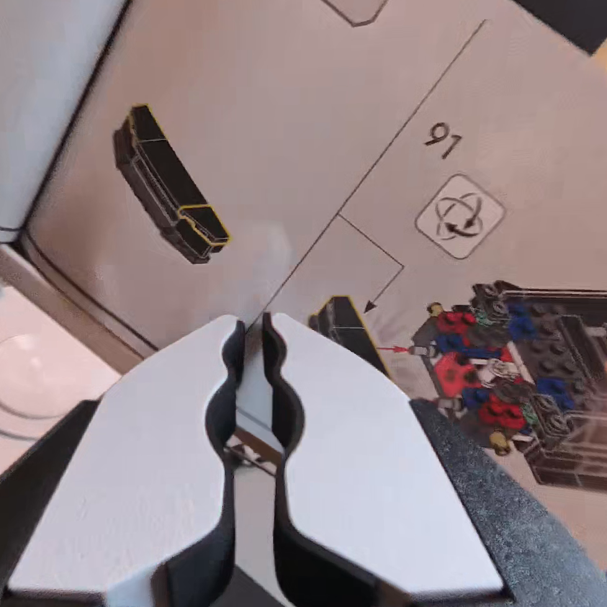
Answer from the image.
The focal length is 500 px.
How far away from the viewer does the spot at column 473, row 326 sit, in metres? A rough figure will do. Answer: 0.13 metres.
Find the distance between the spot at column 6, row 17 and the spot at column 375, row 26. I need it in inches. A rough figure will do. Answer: 4 inches.
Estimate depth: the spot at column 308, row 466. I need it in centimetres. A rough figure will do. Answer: 8 centimetres.
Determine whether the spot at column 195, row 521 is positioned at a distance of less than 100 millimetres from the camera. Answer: Yes.
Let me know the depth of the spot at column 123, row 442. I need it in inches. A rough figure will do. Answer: 3 inches.
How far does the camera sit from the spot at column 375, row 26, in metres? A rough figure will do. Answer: 0.13 metres.
